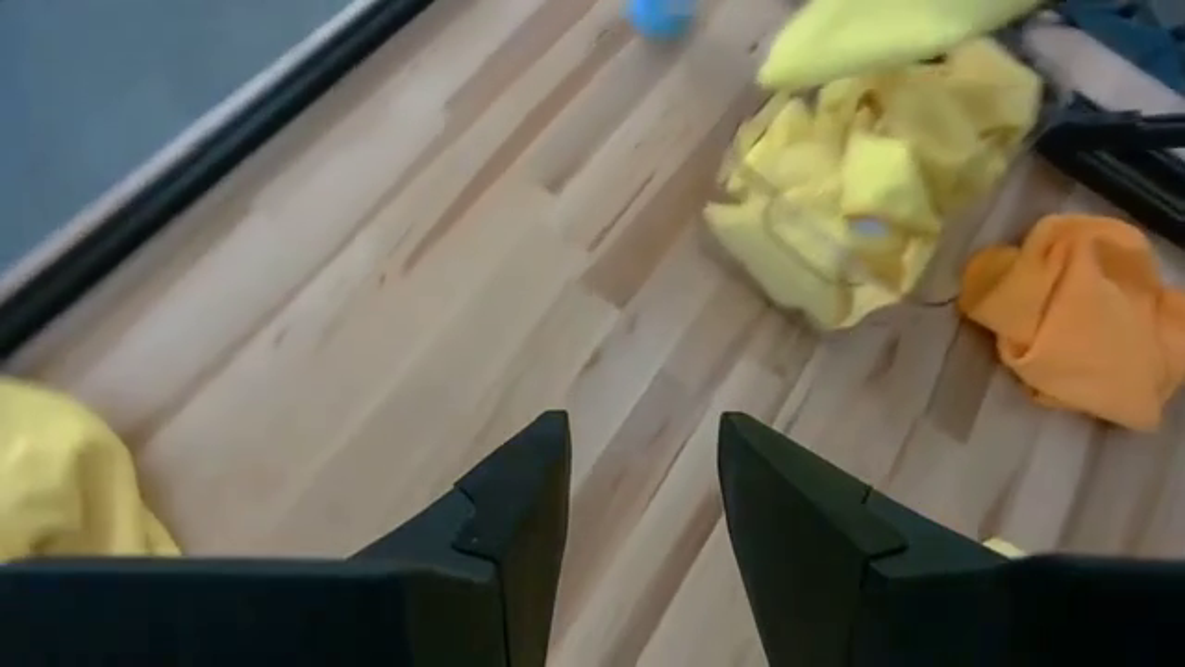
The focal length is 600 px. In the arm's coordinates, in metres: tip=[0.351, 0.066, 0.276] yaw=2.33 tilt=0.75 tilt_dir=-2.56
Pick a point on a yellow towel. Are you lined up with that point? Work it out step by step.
Yellow towel: pixel (76, 512)
Where the gripper would land if lowered straight down: (539, 540)
Gap right in the image ~ -0.246 m
Gap up in the image ~ 0.008 m
Image right, in the arm's axes = (cos(yaw), sin(yaw)) = (cos(2.33), sin(2.33)) = (-0.688, 0.725)
Image up, in the arm's axes = (-sin(yaw), cos(yaw)) = (-0.725, -0.688)
Move = gap right * image right + gap up * image up = -0.246 * (-0.688, 0.725) + 0.008 * (-0.725, -0.688) = (0.163, -0.184) m
Target = tip + move = (0.351, 0.066) + (0.163, -0.184) = (0.514, -0.118) m
Length of the move = sqrt(0.163**2 + (-0.184)**2) = 0.246 m
Lined up (within 0.02 m)? 0.246 >= 0.02, so no
